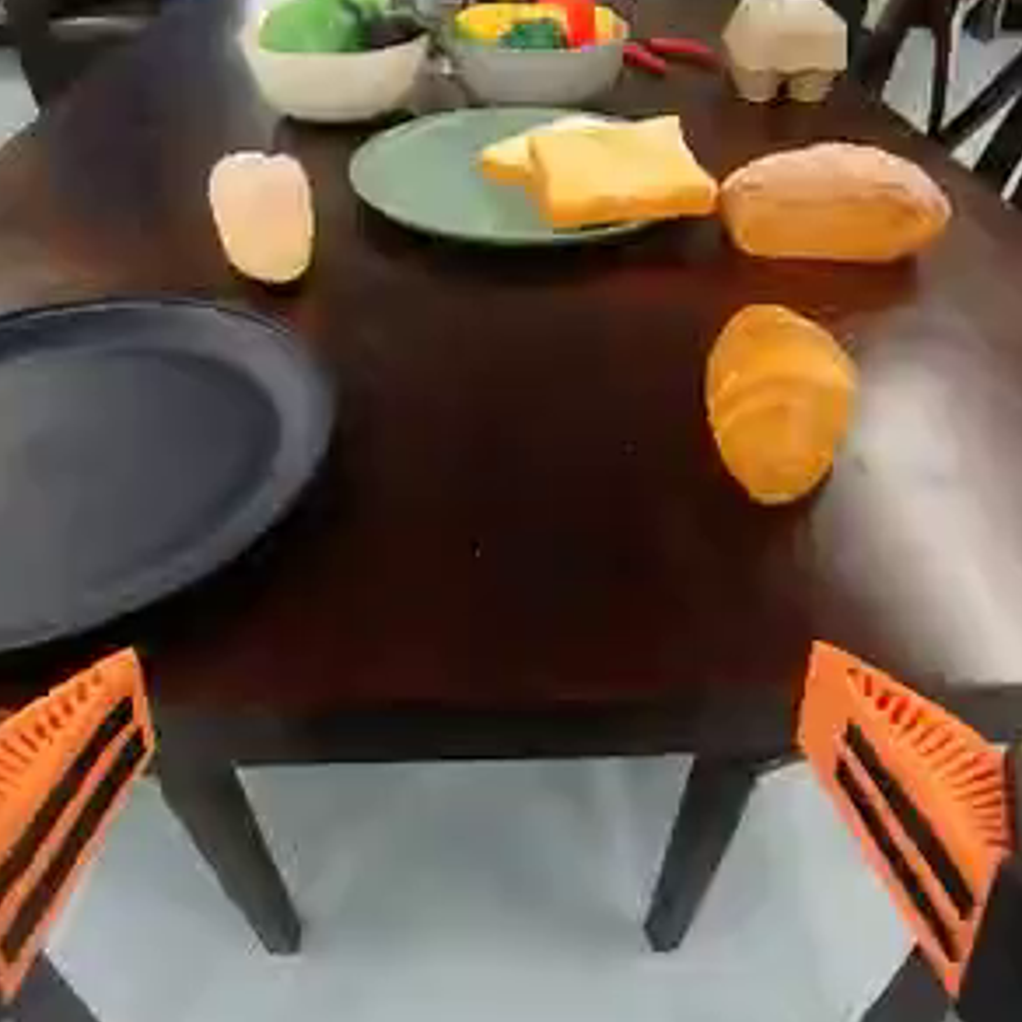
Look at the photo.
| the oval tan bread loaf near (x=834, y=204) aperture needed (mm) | 68 |
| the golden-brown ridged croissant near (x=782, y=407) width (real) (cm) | 6.1 |
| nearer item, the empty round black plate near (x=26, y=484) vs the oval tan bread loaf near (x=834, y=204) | empty round black plate |
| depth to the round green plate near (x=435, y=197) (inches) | 23.5 |
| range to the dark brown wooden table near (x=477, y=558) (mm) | 331 |
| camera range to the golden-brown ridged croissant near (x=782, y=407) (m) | 0.352 |
